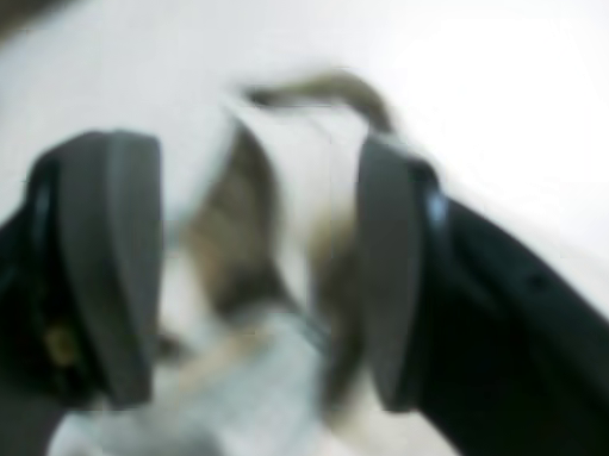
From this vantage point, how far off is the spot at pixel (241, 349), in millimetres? 224 mm or so.
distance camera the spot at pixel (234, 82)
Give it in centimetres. Somewhere near 26.1 cm.
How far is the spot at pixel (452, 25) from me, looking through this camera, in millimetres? The spot at pixel (452, 25) sits about 272 mm away.
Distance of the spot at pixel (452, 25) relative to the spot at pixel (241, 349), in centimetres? approx 15.7 cm
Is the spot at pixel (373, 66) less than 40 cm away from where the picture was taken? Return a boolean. true
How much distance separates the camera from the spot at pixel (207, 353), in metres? Its depth is about 0.224 m.
